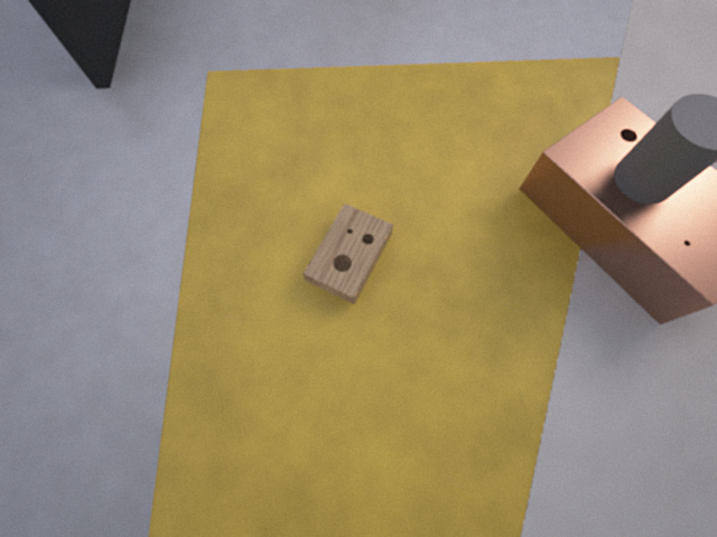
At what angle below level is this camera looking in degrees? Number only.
68
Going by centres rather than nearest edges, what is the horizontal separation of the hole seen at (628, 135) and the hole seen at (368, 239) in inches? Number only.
8
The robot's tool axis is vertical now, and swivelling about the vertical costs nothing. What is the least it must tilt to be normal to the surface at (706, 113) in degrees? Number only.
0
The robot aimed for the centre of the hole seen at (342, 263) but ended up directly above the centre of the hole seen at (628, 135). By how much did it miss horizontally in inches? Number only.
9
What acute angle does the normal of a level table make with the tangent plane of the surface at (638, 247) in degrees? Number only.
0
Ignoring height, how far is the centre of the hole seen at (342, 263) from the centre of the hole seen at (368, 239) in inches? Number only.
1
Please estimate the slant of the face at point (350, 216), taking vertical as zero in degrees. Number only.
90
